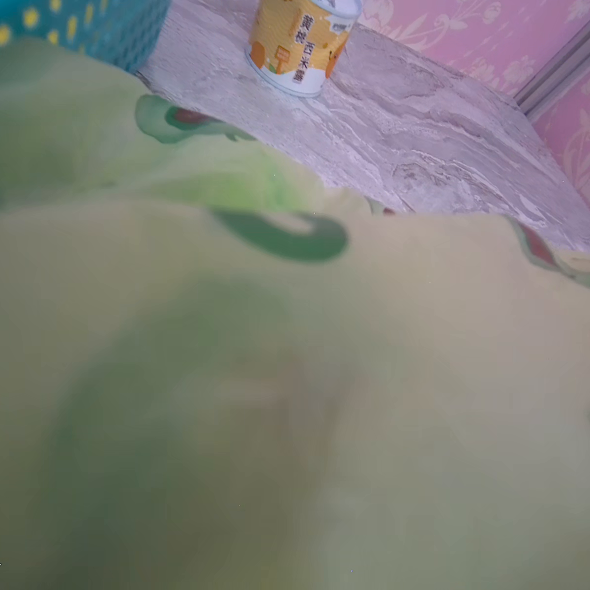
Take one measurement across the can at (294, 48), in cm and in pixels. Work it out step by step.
Real span: about 7.4 cm
Edge pixels: (249, 48), (343, 48)
Apparent span = 343 - 249 = 94 px
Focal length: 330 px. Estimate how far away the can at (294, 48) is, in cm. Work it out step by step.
Distance = focal length * real span / apparent span = 330 * 7.4 / 94 = 26.0 cm
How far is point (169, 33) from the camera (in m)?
0.247
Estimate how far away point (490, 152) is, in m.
0.385
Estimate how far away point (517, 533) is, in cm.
6.7
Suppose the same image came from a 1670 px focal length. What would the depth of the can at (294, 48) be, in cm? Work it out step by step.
Distance = focal length * real span / apparent span = 1670 * 7.4 / 94 = 131.5 cm
